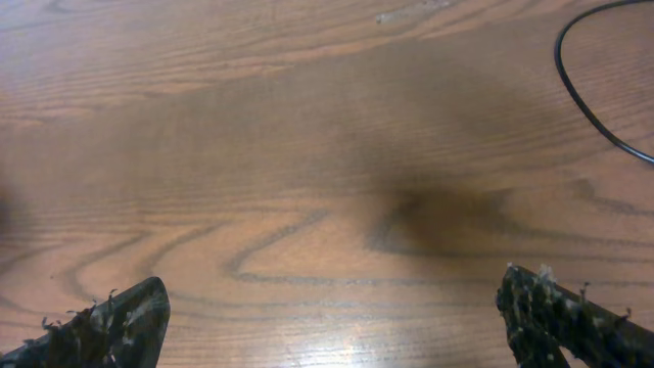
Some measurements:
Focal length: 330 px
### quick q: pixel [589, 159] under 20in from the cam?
yep

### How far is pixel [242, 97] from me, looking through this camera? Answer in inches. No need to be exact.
15in

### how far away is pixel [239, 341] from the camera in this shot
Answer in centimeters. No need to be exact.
29cm

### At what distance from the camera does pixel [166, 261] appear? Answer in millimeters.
337mm

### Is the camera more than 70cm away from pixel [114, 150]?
nope

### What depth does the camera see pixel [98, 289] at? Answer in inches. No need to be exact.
14in

